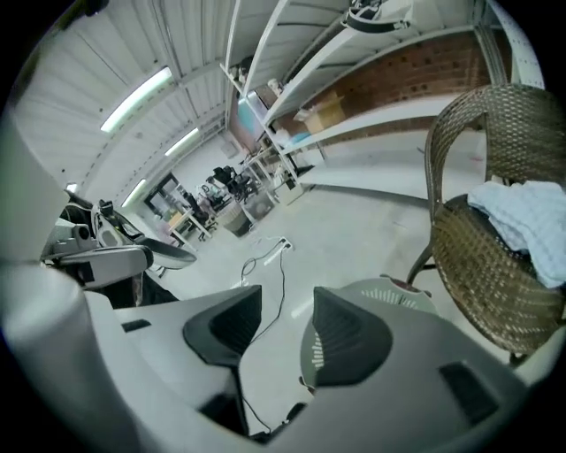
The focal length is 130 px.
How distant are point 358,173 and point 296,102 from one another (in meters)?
1.010

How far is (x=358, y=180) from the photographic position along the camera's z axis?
943 millimetres

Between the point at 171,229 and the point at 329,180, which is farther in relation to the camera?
the point at 171,229

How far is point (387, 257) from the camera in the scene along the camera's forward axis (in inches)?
23.28

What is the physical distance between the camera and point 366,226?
0.813 m

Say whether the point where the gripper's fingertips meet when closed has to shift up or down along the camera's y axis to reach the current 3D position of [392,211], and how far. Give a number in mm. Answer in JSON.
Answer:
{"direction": "up", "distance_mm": 126}

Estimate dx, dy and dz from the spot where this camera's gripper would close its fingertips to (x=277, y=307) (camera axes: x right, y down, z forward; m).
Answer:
(-0.059, 0.459, 0.613)

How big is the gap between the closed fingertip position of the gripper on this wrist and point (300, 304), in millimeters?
692

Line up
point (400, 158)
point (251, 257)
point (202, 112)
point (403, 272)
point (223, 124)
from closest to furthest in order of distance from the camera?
point (403, 272) → point (400, 158) → point (251, 257) → point (202, 112) → point (223, 124)

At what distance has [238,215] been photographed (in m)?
1.681

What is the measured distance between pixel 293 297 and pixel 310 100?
205.9cm

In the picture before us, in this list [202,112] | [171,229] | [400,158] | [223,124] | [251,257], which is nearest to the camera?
[400,158]

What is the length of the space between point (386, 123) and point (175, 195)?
633.6 centimetres

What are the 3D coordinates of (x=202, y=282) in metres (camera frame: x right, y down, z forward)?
(-1.080, 0.754, 1.413)

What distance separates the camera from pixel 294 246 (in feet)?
3.507

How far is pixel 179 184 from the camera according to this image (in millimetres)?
4169

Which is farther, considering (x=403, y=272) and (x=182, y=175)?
(x=182, y=175)

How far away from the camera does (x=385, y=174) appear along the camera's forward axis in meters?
0.808

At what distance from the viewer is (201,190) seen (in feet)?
12.200

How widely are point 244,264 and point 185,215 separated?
1.989 meters

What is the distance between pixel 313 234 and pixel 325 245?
6.73 inches

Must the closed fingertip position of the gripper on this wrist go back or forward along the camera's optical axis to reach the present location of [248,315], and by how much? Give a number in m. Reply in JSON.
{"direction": "back", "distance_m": 0.030}

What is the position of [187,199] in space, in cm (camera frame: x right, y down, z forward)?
(-225.7, -52.3, 255.3)

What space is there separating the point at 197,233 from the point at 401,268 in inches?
179.15

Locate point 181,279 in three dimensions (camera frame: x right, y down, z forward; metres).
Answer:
(-1.881, 0.999, 1.873)

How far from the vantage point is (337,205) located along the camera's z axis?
1.165 m
